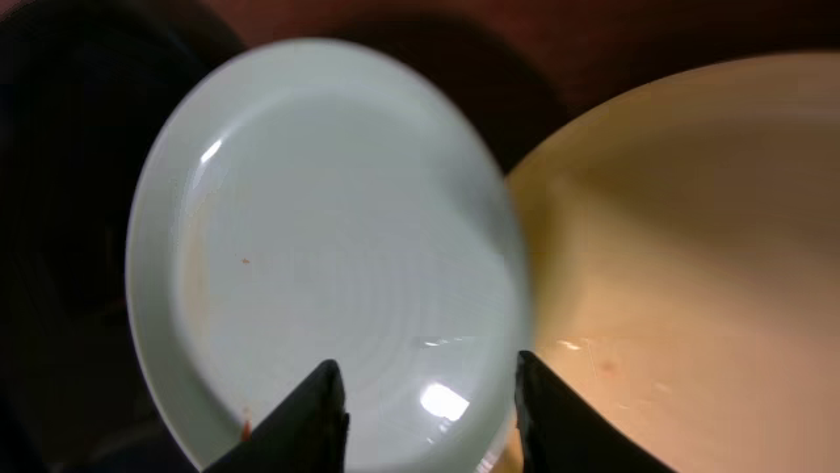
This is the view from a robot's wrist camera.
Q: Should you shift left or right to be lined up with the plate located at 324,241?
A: left
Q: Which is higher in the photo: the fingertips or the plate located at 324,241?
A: the plate located at 324,241
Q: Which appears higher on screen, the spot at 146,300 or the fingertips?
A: the spot at 146,300
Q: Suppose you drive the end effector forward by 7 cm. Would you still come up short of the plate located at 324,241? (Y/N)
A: Y
